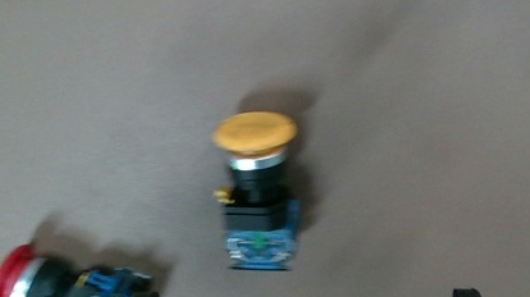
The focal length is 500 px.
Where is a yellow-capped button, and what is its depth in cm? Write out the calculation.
Pixel: (252, 133)
Edge pixels: (214, 134), (295, 134)
Span in pixels = 295 - 214 = 81 px
Real span ≈ 3.8 cm
Depth = focal length * real span / span in pixels = 500 * 3.8 / 81 = 23.5 cm
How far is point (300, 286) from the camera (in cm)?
29.6
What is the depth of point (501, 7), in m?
0.239
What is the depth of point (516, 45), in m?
0.245
